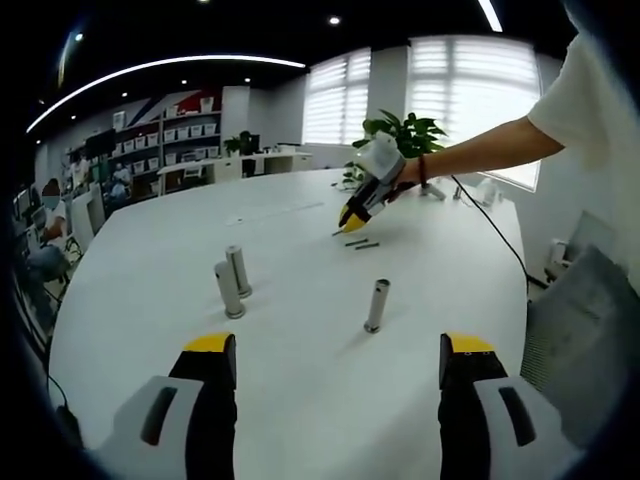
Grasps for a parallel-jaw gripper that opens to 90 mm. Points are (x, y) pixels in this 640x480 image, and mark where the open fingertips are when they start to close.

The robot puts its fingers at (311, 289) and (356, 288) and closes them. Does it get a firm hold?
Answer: No

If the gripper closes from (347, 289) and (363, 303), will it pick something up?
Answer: No

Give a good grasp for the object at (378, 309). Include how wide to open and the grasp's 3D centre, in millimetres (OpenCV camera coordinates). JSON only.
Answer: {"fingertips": [[368, 299], [387, 314]], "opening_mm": 27, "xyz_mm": [42, 63, 202]}

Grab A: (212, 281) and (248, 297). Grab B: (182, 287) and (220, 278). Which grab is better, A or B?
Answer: A

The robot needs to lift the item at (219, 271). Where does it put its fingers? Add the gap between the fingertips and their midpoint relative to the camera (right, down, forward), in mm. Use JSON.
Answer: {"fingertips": [[211, 294], [246, 285]], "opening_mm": 41, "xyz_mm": [-114, 49, 203]}

